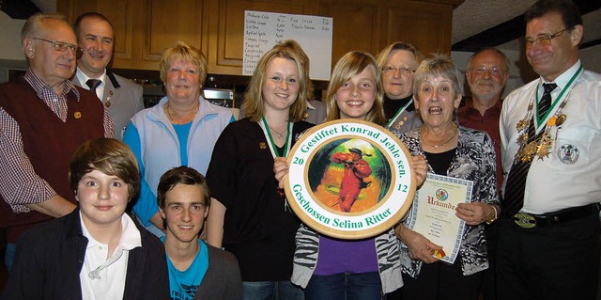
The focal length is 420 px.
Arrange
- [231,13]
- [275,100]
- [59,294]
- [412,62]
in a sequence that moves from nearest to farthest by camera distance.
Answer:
[59,294] → [275,100] → [412,62] → [231,13]

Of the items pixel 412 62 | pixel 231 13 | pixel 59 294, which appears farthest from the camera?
pixel 231 13

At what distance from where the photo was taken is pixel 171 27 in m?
4.11

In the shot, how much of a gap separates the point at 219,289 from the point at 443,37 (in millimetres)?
3731

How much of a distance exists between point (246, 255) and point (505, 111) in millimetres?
1774

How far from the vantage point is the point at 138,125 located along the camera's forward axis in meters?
2.30

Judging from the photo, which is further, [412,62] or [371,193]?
[412,62]

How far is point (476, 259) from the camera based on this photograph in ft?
6.25

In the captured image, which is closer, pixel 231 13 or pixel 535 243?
pixel 535 243

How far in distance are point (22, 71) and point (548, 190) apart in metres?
7.49

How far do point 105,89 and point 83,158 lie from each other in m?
1.26

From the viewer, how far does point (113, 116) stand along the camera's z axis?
2.76 meters

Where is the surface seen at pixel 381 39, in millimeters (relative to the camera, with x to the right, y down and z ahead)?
(844, -1151, 4410)

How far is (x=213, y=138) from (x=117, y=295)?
0.97 m

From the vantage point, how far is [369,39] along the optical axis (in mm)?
4395

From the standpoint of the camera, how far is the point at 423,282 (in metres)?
1.95

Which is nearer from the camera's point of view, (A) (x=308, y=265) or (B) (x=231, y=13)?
(A) (x=308, y=265)

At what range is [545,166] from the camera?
2145 mm

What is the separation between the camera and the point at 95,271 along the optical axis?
1625mm

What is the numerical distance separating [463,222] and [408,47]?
3.94ft

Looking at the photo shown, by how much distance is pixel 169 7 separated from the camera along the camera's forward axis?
13.4ft

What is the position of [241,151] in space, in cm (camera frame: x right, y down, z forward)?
(-27, 1, 193)

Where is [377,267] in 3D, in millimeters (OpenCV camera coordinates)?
(321, 492, 1780)
